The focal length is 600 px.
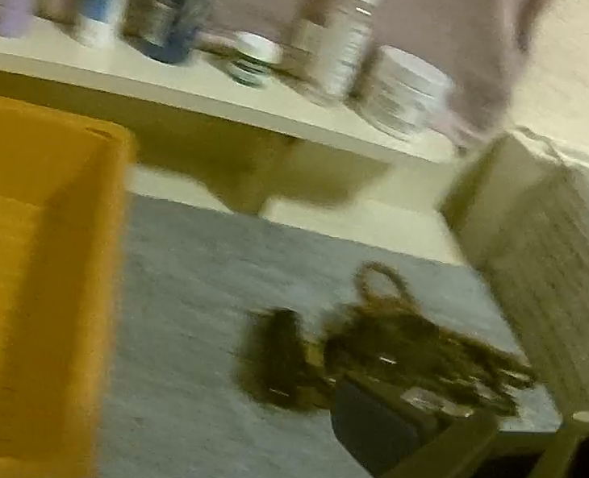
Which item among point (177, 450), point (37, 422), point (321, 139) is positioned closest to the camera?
point (37, 422)

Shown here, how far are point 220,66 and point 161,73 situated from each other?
0.07m

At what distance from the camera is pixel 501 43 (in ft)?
1.65

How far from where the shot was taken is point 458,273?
0.55m

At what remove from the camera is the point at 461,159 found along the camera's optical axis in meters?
0.64

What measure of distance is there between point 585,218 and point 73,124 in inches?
16.60

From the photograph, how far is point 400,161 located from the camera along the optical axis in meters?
0.46

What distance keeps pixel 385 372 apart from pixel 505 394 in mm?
116

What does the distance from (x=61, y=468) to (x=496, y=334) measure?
0.40 m

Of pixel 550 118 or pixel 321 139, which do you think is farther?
pixel 550 118

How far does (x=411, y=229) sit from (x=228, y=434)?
345 mm

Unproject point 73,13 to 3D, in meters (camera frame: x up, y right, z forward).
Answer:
(0.168, -0.156, 0.402)

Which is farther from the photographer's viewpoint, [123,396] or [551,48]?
[551,48]

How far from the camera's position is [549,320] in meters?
0.48

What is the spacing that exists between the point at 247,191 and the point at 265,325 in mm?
143

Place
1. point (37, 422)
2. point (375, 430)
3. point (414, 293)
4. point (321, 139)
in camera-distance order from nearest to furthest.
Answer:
point (375, 430) < point (37, 422) < point (321, 139) < point (414, 293)

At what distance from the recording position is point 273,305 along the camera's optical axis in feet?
1.31

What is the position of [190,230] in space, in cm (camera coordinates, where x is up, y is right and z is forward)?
(0.6, -7.4, 42.5)

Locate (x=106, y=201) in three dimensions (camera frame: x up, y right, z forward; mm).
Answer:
(20, -100, 311)

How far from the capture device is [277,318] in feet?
1.21

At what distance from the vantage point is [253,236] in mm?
453

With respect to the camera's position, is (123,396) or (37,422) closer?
(37,422)

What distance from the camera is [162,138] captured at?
19.72 inches
